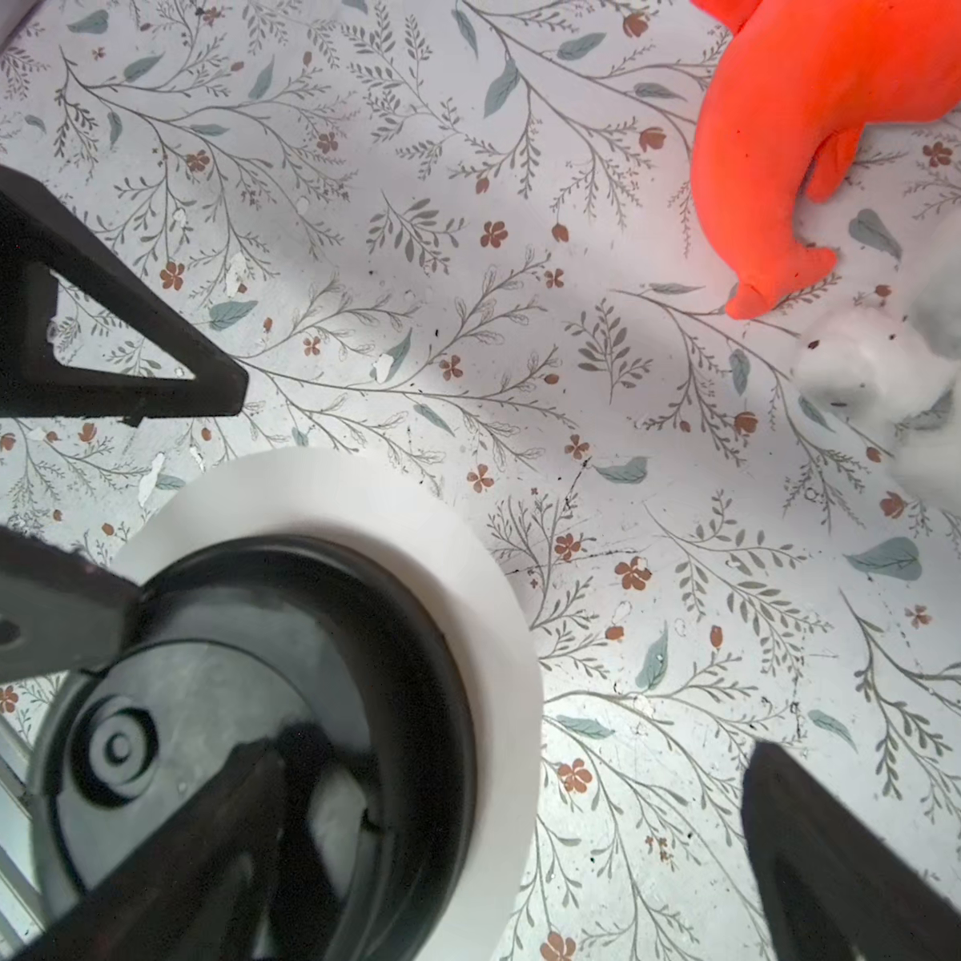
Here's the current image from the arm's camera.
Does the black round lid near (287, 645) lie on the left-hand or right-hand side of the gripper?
Left
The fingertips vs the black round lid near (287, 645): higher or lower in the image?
Lower
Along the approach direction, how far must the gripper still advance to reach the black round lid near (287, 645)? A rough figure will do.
1 cm
